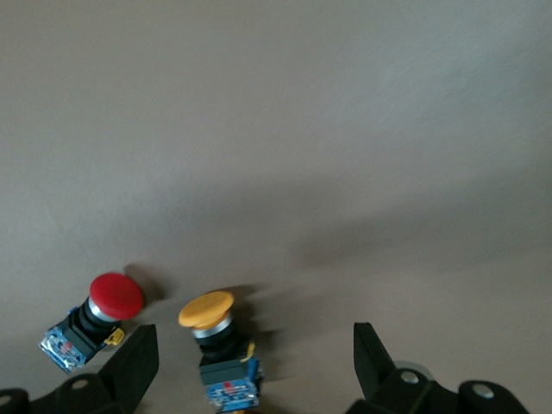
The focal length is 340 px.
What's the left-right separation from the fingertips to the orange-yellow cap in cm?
3.6 to the left
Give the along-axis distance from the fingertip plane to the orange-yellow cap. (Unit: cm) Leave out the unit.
5.9
